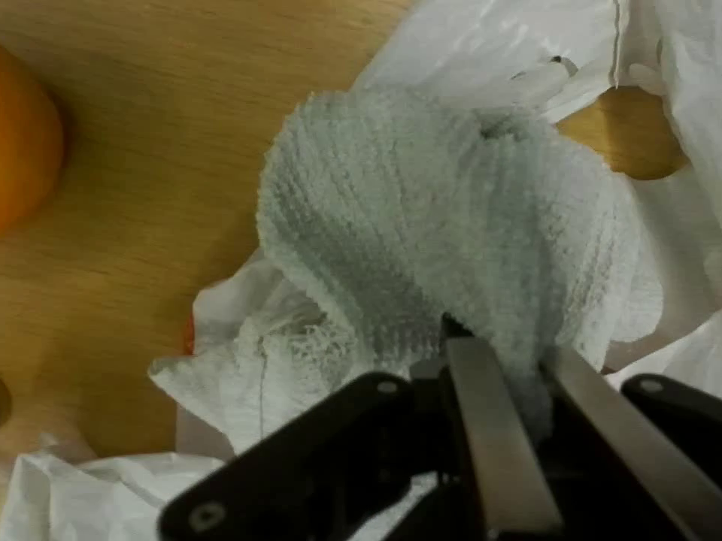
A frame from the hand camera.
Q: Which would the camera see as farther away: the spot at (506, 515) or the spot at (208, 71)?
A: the spot at (208, 71)
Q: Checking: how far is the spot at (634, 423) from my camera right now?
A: about 9.8 cm
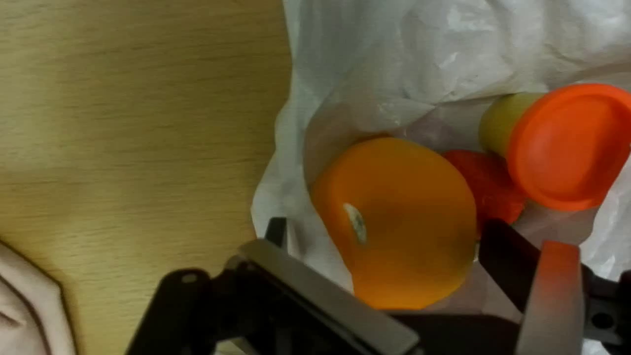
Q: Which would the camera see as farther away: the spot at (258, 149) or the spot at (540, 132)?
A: the spot at (258, 149)
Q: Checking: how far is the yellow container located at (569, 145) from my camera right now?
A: about 14.4 cm
